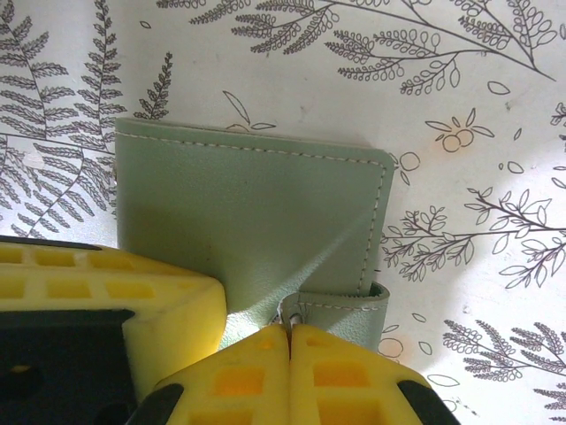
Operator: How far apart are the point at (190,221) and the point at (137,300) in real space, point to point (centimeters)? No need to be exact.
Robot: 3cm
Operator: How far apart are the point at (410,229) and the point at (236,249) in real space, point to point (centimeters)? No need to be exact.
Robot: 5cm
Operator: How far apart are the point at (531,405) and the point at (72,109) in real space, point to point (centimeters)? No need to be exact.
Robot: 18cm
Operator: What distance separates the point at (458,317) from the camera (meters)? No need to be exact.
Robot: 0.11m
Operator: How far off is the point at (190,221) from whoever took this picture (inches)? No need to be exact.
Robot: 4in
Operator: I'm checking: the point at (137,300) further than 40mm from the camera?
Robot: Yes
